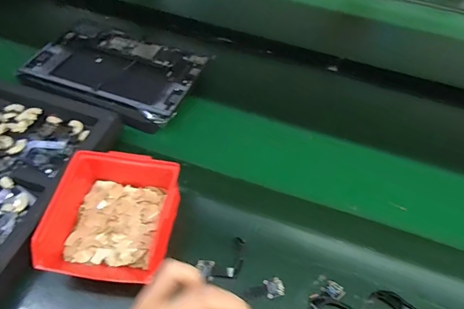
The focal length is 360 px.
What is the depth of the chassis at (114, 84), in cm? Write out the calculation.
Endpoints: (17, 77), (209, 58)
Real size ≈ 30.8 cm
Size in pixels = √((209 - 17)² + (77 - 58)²) = 193 px
Depth = focal length · real size / size in pixels = 360 · 30.8 / 193 = 57.5 cm
